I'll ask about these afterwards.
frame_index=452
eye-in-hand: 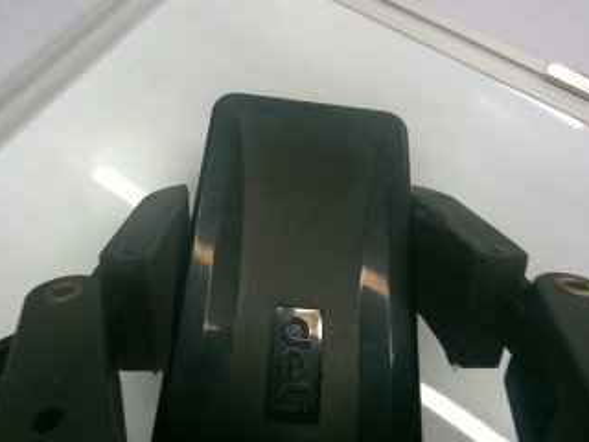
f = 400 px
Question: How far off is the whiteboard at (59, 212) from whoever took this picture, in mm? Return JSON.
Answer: {"estimate_mm": 114}

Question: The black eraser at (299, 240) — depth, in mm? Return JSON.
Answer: {"estimate_mm": 79}

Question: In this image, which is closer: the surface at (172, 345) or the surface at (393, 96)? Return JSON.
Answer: {"estimate": "surface at (172, 345)"}

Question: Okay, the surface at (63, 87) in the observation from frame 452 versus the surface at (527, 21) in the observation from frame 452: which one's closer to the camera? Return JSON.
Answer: {"estimate": "surface at (63, 87) in the observation from frame 452"}

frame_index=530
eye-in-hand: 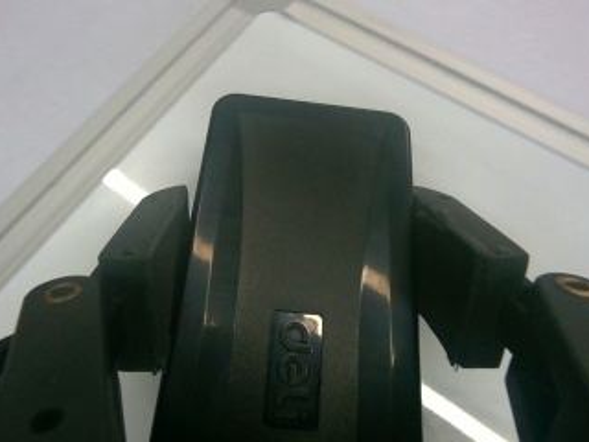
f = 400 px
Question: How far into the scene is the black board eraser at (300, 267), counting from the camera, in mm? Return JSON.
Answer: {"estimate_mm": 77}

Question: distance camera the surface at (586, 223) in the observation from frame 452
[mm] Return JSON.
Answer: {"estimate_mm": 132}

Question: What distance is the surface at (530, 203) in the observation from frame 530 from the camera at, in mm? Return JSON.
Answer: {"estimate_mm": 128}

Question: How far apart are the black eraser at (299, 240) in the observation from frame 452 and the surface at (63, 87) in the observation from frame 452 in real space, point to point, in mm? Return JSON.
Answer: {"estimate_mm": 107}

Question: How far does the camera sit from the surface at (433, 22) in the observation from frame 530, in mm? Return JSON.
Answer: {"estimate_mm": 171}

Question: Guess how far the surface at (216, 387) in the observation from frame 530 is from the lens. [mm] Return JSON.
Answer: {"estimate_mm": 69}

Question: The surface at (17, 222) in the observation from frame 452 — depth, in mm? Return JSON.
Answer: {"estimate_mm": 112}

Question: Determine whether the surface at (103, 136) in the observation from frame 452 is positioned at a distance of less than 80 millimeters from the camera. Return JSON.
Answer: {"estimate": false}

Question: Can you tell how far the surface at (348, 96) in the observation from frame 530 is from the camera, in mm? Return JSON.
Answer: {"estimate_mm": 138}

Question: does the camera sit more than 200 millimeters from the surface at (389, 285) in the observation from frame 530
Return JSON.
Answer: {"estimate": false}

